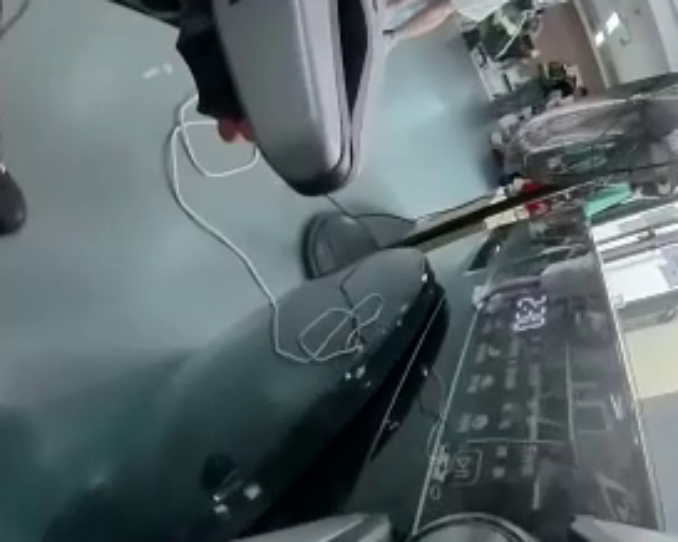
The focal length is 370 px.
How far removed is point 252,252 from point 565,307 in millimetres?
991

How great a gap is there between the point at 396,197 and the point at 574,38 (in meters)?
5.498

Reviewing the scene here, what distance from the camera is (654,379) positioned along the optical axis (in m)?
1.179

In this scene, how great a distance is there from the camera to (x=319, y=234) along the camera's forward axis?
1334mm

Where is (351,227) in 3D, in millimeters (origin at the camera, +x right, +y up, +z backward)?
(44, 165, -1485)

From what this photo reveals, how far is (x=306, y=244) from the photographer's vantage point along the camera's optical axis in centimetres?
128.0

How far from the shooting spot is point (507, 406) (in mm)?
165

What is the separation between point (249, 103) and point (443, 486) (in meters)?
0.168

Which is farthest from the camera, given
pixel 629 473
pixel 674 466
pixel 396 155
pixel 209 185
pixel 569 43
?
pixel 569 43

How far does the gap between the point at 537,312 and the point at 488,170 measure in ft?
10.891

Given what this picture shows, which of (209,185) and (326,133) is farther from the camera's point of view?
(209,185)

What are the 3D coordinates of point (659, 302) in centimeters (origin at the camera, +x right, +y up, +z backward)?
(165.8, -10.6, -150.0)

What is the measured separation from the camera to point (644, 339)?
141.6cm

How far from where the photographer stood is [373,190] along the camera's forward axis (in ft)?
5.663

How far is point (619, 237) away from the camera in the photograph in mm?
2333

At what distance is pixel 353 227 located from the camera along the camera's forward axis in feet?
4.923

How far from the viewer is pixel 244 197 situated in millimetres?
1145

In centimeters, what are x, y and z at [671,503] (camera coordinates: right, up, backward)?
(72.2, -52.8, -51.7)

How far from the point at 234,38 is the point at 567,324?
0.211m

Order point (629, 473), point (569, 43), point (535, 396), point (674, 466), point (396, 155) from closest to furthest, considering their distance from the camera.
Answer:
point (629, 473) < point (535, 396) < point (674, 466) < point (396, 155) < point (569, 43)

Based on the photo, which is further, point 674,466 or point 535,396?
point 674,466

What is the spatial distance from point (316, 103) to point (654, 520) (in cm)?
18.3

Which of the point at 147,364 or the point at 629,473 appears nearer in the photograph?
the point at 629,473
